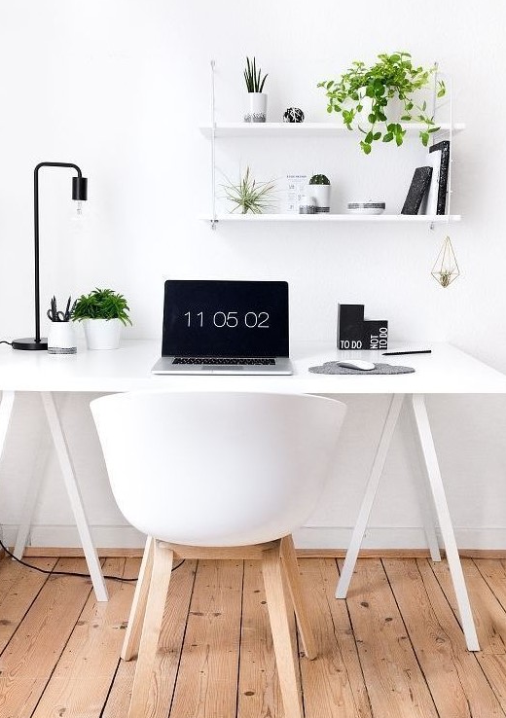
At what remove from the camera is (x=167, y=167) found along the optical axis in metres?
2.88

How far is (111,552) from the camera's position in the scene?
3.04m

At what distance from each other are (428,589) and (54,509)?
133cm

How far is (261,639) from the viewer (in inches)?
94.0

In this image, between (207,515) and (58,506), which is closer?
(207,515)

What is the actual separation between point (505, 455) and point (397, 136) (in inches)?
46.8

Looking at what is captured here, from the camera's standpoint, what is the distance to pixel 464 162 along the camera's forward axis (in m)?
2.86

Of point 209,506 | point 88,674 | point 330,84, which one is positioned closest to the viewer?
point 209,506

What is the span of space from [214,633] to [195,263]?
4.00 feet

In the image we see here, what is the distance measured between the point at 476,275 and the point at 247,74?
3.35 ft

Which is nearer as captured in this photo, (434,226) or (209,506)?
(209,506)

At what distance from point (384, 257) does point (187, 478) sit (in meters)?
1.41

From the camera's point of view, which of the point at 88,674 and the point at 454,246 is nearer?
the point at 88,674

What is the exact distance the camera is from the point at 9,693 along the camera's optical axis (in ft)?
6.91

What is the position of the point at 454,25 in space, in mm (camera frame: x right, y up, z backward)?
(664, 1097, -2805)

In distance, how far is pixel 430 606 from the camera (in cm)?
262

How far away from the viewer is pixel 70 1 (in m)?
2.81

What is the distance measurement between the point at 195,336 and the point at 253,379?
467mm

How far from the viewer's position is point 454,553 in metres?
2.35

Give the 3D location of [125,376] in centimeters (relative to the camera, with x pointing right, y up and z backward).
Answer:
(-34, -5, -226)

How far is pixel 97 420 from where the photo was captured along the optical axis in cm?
184

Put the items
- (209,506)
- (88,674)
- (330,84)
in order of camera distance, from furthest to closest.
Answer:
(330,84), (88,674), (209,506)

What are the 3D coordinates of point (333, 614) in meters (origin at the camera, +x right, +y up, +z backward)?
(0.24, -0.77, -2.57)
